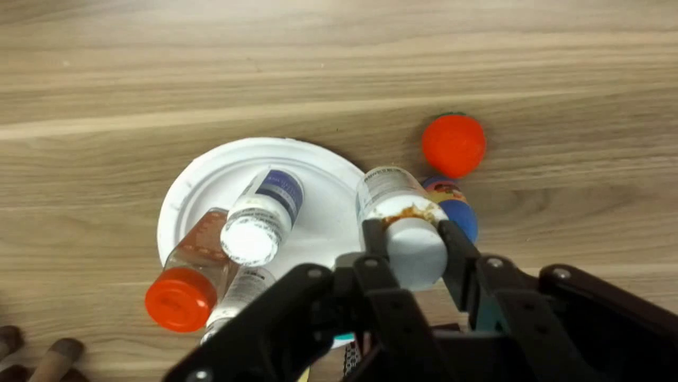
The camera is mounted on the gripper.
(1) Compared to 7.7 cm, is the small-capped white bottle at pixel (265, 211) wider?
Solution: nope
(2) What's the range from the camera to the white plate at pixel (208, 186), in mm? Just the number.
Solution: 326
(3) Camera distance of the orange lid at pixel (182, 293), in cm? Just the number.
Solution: 24.9
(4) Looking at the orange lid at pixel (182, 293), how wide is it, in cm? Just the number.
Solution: 4.2
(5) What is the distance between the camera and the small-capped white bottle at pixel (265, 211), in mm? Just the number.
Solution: 261
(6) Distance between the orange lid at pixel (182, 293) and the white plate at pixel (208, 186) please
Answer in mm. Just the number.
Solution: 104
